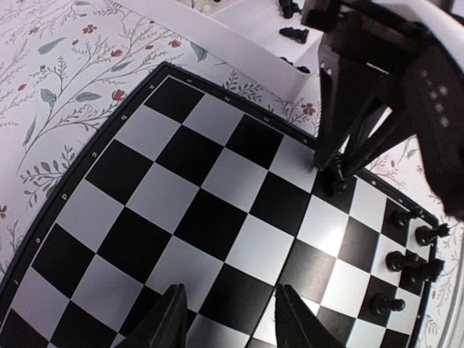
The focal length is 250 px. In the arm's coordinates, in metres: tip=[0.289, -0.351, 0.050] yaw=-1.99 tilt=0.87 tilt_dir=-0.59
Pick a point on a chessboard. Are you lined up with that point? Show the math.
Chessboard: pixel (196, 190)
Spot straight below the gripper: (219, 290)
Offset right in the picture ≈ -0.014 m
Offset up in the picture ≈ 0.056 m
Picture right, in the arm's axes = (cos(yaw), sin(yaw)) = (cos(-1.99), sin(-1.99)) = (-0.407, -0.913)
Picture up, in the arm's axes = (-sin(yaw), cos(yaw)) = (0.913, -0.407)
Move = offset right × picture right + offset up × picture up = -0.014 × (-0.407, -0.913) + 0.056 × (0.913, -0.407) = (0.057, -0.010) m
Target = tip + move = (0.289, -0.351) + (0.057, -0.010) = (0.346, -0.361) m
Length of the move = √(0.057² + (-0.010)²) = 0.058 m
Lined up (within 0.02 m)? 0.058 ≥ 0.02, so no
